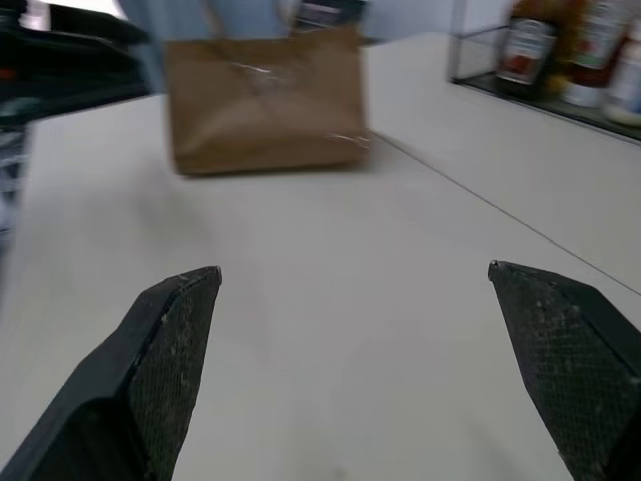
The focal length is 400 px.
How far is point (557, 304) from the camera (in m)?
0.07
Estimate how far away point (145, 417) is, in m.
0.06
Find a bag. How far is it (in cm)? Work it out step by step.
Position in the image: (256, 104)
Endpoints: (170, 110), (361, 94)
Apparent span = √((361 - 170)² + (110 - 94)²) = 192 px
Physical span ≈ 18.6 cm
Distance = focal length · physical span / apparent span = 400 · 18.6 / 192 = 38.8 cm
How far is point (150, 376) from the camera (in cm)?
6.3
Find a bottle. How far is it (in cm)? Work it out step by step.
Position in the image: (526, 57)
Endpoints: (504, 41), (554, 52)
Apparent span = √((554 - 504)² + (52 - 41)²) = 51 px
Physical span ≈ 5.9 cm
Distance = focal length · physical span / apparent span = 400 · 5.9 / 51 = 46.3 cm
